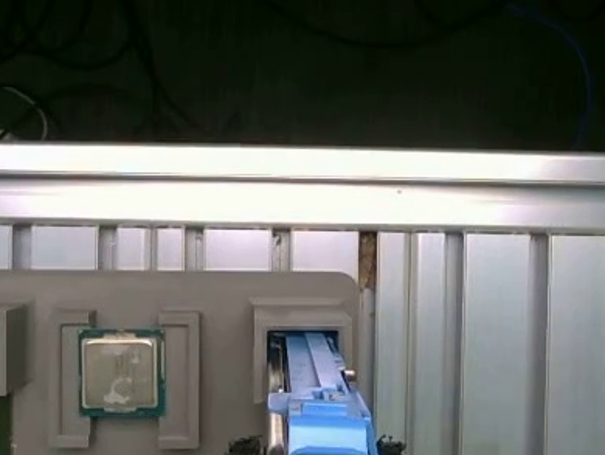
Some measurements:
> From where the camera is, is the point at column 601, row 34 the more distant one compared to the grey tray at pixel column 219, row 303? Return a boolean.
True
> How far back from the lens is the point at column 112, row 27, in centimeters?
108.6 centimeters.
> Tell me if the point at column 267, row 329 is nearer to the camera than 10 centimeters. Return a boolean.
False
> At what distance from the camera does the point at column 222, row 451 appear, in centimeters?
27.3 centimeters.
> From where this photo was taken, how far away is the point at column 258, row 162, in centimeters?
28.1 centimeters.
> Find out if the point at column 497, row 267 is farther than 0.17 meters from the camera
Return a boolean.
True
